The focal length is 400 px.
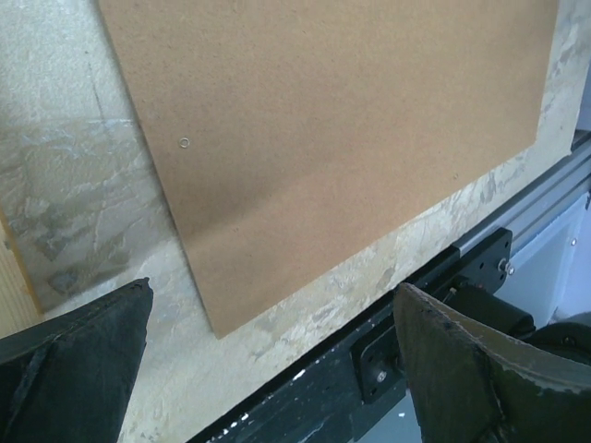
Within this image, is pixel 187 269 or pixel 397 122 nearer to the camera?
pixel 187 269

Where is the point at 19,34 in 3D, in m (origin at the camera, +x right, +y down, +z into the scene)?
(-0.080, -0.054, 0.114)

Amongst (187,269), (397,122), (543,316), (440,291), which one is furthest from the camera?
(543,316)

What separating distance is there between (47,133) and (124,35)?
0.040 meters

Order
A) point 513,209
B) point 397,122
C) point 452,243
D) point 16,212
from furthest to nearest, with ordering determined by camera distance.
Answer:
point 513,209 > point 452,243 > point 397,122 > point 16,212

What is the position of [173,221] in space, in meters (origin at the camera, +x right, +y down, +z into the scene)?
(-0.051, 0.000, 0.164)

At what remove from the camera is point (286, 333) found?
234 mm

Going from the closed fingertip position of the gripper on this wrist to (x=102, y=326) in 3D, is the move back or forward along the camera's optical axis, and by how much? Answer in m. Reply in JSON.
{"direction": "back", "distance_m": 0.042}

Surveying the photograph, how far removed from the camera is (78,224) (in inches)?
5.58

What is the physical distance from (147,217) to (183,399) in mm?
104

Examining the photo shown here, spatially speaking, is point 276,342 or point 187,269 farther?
point 276,342

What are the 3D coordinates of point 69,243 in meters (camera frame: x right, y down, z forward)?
(-0.082, 0.008, 0.142)

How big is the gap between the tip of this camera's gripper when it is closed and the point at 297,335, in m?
0.103

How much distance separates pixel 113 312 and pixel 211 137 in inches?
3.10

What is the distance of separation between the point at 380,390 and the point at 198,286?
213 millimetres

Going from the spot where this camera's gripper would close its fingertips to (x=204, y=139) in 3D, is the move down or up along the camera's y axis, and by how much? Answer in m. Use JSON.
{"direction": "up", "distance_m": 0.058}

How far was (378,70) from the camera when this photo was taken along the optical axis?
0.661 ft

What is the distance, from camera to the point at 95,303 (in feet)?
0.375

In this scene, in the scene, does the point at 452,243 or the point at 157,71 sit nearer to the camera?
the point at 157,71

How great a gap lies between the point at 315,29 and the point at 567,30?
0.257m

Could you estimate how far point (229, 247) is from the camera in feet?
0.596

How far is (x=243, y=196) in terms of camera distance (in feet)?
0.585

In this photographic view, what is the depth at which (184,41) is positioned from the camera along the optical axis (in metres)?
0.142

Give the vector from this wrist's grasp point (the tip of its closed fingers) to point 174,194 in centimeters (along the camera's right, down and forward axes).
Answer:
(-4.0, -3.6, 1.0)

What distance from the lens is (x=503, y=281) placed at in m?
0.403

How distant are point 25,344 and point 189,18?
4.53 inches

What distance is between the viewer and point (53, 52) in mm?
120
